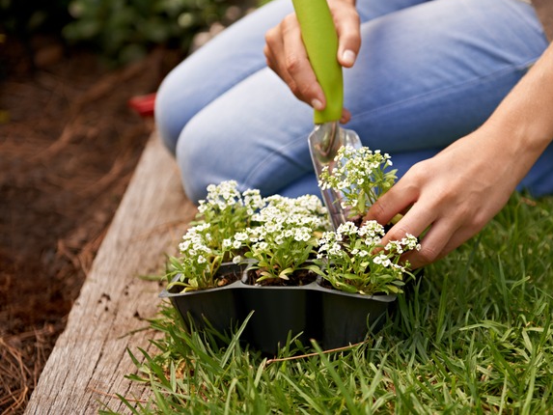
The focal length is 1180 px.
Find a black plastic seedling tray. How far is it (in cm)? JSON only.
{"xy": [283, 313], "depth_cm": 90.9}
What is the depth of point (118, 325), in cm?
102.1
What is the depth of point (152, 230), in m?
1.20
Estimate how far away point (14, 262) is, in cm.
116.3
